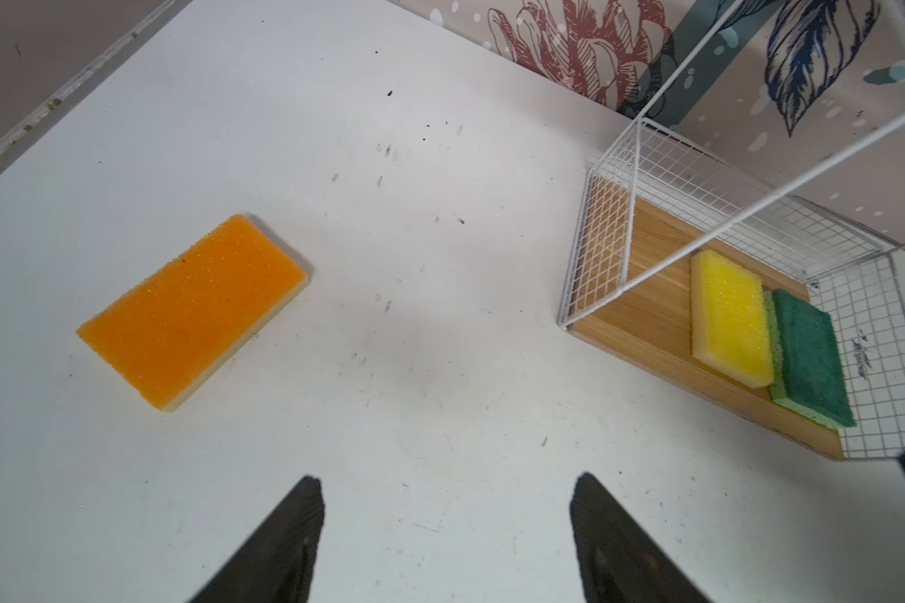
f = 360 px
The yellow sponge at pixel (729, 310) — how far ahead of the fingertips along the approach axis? 23 centimetres from the fingertips.
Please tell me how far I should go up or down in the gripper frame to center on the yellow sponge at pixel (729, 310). It's 9 centimetres down.
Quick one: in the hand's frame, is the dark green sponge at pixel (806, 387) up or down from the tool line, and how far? You'd move 14 centimetres down.
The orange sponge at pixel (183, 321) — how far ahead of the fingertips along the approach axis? 14 centimetres from the fingertips.
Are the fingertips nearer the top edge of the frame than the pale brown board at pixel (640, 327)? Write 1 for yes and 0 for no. 0.
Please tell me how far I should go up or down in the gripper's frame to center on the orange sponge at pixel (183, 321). Move the gripper 3 centimetres down.
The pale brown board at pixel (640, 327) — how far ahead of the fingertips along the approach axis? 22 centimetres from the fingertips.
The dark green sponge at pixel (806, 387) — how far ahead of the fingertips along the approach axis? 19 centimetres from the fingertips.
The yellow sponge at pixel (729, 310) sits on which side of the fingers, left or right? Pretty sure it's right.
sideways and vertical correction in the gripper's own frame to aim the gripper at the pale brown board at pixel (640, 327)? It's 18 centimetres right and 9 centimetres down.
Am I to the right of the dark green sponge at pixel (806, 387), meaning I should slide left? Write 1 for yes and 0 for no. 0
